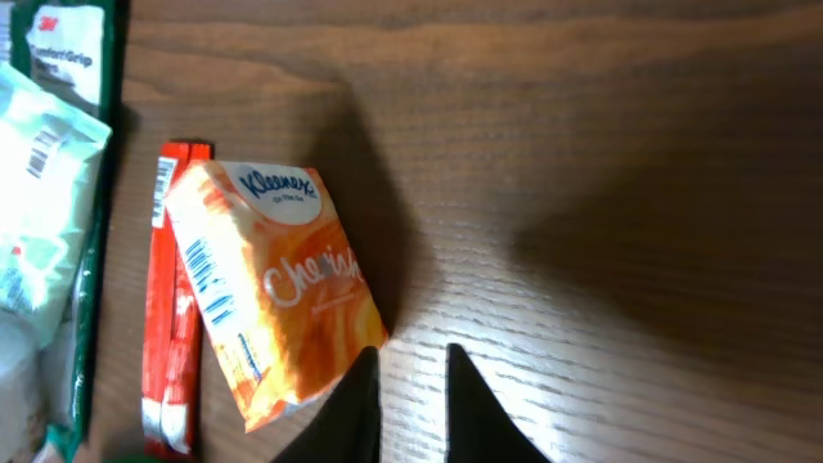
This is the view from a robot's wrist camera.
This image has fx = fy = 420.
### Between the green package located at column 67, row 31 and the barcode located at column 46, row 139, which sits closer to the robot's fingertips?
the barcode

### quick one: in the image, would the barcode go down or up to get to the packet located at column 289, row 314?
down

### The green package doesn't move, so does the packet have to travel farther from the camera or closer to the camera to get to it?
farther

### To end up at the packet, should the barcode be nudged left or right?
right

